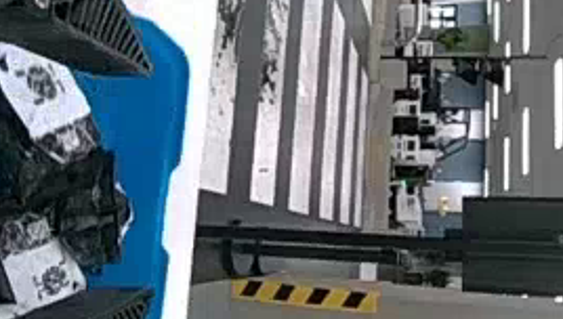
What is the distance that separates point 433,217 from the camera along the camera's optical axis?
837.6cm

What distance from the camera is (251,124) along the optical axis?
2.752 m

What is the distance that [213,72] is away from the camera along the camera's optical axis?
2.304 metres

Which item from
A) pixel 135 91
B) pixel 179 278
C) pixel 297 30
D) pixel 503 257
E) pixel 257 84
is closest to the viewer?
pixel 135 91

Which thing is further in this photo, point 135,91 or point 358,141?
point 358,141

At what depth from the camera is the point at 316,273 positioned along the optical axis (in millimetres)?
4236

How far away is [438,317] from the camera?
84.58 inches

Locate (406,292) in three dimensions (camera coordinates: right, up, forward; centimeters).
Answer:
(68.9, -73.4, 243.9)

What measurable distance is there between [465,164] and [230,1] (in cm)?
702.4

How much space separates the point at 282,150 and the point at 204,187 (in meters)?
1.138

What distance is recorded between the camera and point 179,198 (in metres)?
0.606

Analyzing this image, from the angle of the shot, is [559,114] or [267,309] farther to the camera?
[559,114]

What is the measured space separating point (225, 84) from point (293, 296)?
1181 millimetres

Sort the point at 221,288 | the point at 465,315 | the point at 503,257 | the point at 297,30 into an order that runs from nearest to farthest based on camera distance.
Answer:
the point at 503,257, the point at 465,315, the point at 221,288, the point at 297,30

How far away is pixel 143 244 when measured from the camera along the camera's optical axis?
44.5 cm

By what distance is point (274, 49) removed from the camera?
10.187 feet

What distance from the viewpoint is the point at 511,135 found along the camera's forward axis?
784.1 cm

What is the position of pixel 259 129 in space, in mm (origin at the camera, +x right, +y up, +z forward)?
(-133, 189, 2897)

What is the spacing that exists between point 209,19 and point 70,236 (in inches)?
16.56

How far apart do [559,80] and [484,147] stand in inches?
94.33

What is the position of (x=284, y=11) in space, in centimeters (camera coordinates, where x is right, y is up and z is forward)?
(2.8, 104.4, 326.7)

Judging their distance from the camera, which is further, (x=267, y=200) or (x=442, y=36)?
(x=442, y=36)

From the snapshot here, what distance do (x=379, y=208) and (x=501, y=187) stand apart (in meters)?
2.328
